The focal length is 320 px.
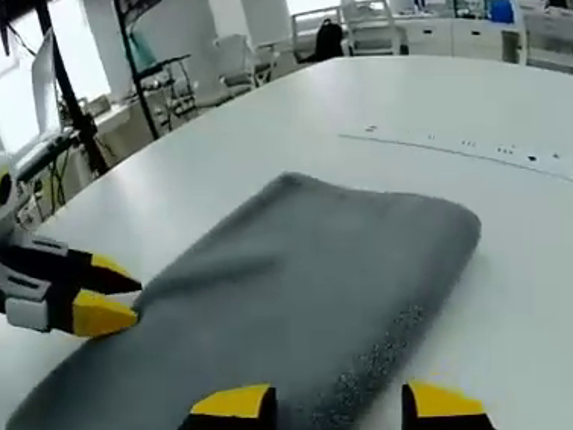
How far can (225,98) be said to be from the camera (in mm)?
2858

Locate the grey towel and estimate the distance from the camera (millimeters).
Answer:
(281, 284), 181 millimeters

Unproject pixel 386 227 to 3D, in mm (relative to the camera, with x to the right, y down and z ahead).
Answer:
(61, 7, 189)

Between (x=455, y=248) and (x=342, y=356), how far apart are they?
0.291 feet

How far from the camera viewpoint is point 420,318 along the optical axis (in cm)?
14.2

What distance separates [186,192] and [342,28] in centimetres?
269.7

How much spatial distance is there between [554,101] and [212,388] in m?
0.598

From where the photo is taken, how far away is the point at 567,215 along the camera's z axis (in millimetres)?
182

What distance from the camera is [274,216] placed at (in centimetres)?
24.1

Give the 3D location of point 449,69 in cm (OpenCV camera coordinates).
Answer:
(35.3, -34.1, 60.9)

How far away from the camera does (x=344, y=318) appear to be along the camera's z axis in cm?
14.7

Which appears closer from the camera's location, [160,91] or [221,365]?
[221,365]

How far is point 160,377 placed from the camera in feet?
0.494

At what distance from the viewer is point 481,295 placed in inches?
6.22

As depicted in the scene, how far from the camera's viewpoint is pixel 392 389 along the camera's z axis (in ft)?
0.434

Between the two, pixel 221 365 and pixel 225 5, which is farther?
pixel 225 5

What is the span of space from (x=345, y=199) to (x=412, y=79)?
481 millimetres

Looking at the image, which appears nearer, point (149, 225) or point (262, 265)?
point (262, 265)
